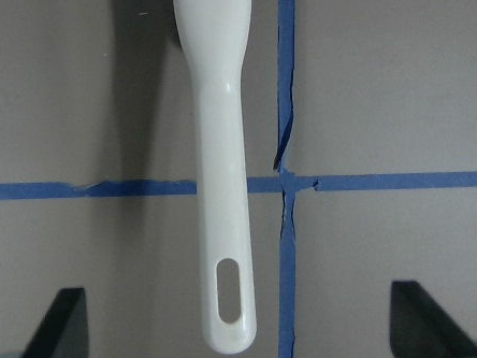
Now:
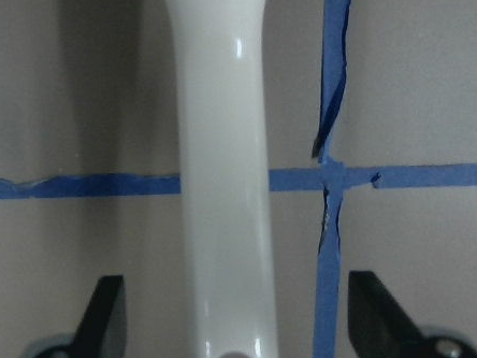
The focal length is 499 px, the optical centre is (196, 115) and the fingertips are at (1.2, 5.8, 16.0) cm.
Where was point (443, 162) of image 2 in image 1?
[359, 173]
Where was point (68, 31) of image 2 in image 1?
[117, 85]
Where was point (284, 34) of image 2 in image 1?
[253, 88]
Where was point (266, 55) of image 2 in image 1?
[243, 99]
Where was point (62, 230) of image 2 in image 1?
[105, 220]
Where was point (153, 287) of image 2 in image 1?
[166, 264]
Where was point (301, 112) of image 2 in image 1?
[265, 138]
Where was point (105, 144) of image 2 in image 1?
[138, 159]
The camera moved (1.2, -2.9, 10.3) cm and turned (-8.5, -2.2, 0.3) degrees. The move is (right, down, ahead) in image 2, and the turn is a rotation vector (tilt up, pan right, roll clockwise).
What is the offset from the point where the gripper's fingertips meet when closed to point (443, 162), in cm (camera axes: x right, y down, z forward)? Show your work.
Match in image 1: (359, 173)
Lens distortion: small
Corrected for the turn = (359, 173) rotated by (8.5, 2.2, -0.3) degrees = (380, 98)
Disparity in y = 98 - 162 = -64 px
Pixels from centre = 98 - 115 = -17 px
Depth = (focal length * move down - pixels from centre * move ahead) / disparity = (499 * (-2.9) - (-17) * 10.3) / (-64) = (-1447.1 - (-175.1)) / (-64) = -1272 / (-64) = 19.9 cm
Right of the camera = (x - centre x) * depth / focal length = (443 - 196) * 19.9 / 499 = 9.9 cm
Down from the camera = (y - centre y) * depth / focal length = (162 - 115) * 19.9 / 499 = 1.9 cm
Offset = (right, down, depth) - fingertips = (9.9, 1.9, 19.9) - (1.2, 5.8, 16.0) = (8.7, -3.9, 3.9) cm
Between the fingers? no
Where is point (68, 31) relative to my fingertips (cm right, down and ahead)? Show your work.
Match in image 1: (117, 85)
Lens distortion: small
Corrected for the turn = (117, 85) rotated by (8.5, 2.2, -0.3) degrees = (135, 10)
Disparity in x = 135 - 68 = 67 px
Pixels from centre = 135 - 196 = -61 px
Depth = (focal length * move right - pixels from centre * move ahead) / disparity = (499 * 1.2 - (-61) * 10.3) / 67 = (598.8 - (-628.3)) / 67 = 1227.1 / 67 = 18.3 cm
Right of the camera = (x - centre x) * depth / focal length = (68 - 196) * 18.3 / 499 = -4.7 cm
Down from the camera = (y - centre y) * depth / focal length = (31 - 115) * 18.3 / 499 = -3.1 cm
Offset = (right, down, depth) - fingertips = (-4.7, -3.1, 18.3) - (1.2, 5.8, 16.0) = (-5.9, -8.9, 2.3) cm
Between the fingers? no
